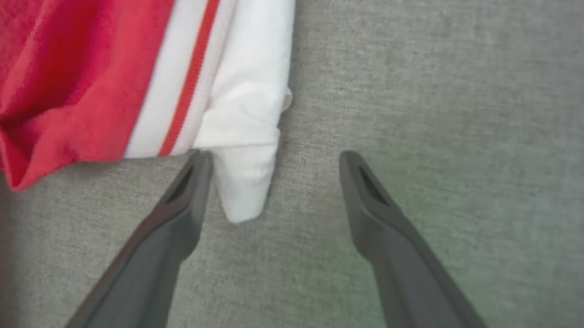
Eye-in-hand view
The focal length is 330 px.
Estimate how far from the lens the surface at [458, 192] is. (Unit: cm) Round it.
Approximately 11 cm.
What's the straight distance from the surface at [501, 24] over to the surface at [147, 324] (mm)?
Looks like 133 mm.
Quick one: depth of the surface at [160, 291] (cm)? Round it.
7 cm.
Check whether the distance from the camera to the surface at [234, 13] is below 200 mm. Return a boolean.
true
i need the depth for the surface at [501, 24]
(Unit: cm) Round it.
Looks like 11 cm.
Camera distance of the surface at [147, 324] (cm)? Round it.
That's 6 cm.
